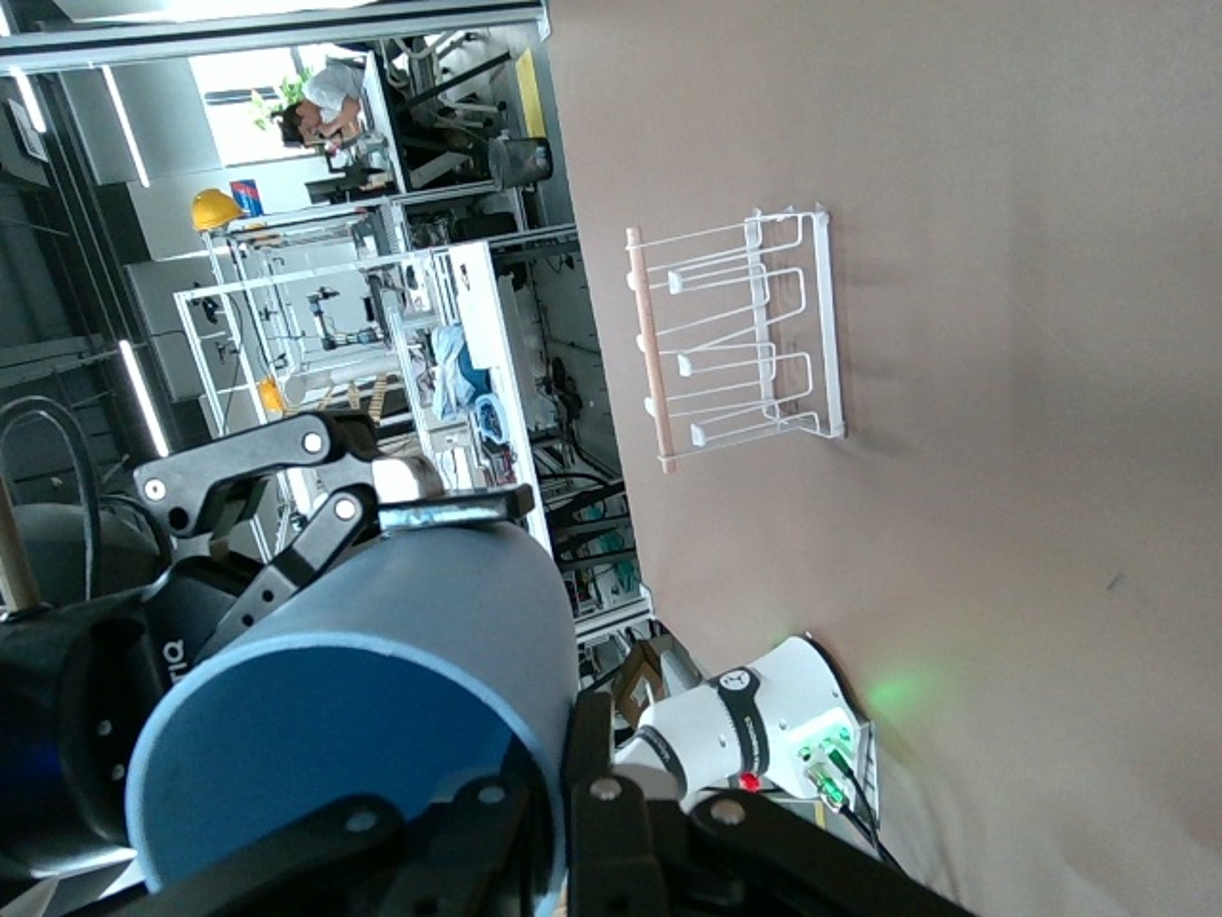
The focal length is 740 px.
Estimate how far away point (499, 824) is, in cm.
10.9
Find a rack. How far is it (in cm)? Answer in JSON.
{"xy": [745, 383], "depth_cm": 95.2}
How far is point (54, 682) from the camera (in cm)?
19.6
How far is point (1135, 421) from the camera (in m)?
0.474
